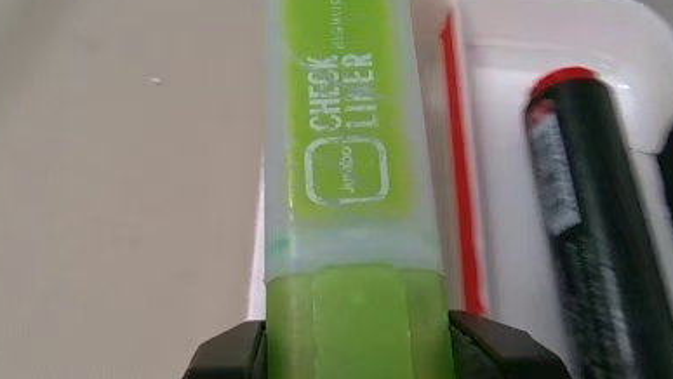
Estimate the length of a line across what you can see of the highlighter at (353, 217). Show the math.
Real size ≈ 2.4 cm
Edge pixels: (266, 219), (436, 217)
Size in the image = √((436 - 266)² + (219 - 217)²) = 170 px
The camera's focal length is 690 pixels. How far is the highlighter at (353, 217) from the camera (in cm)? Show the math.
Distance from the camera = focal length × real size / size in the image = 690 × 2.4 / 170 = 9.7 cm
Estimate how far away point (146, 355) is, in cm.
13.4
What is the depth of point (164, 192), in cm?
15.1
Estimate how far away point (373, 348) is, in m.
0.088
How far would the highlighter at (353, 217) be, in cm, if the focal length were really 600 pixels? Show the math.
Distance from the camera = focal length × real size / size in the image = 600 × 2.4 / 170 = 8.5 cm
